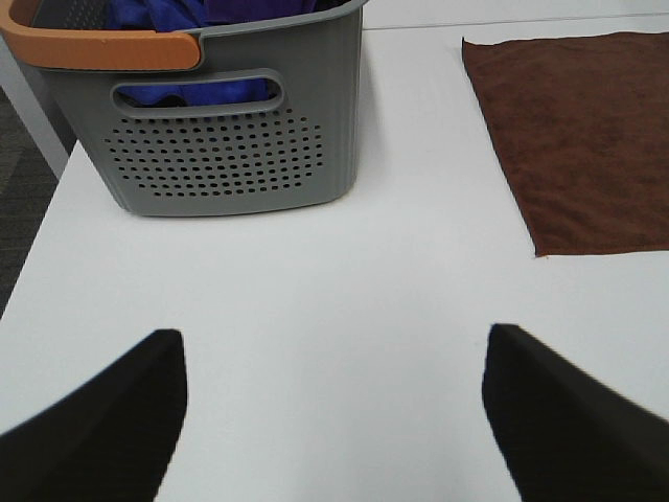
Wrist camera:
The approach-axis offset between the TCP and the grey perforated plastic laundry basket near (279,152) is 31.1 centimeters.
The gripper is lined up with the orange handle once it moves 15.7 centimeters to the left and 6.1 centimeters up.
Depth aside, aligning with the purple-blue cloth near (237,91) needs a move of 6.6 centimeters to the left and 3.1 centimeters up.
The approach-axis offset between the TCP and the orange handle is 24.8 centimeters.
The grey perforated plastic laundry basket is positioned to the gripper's left.
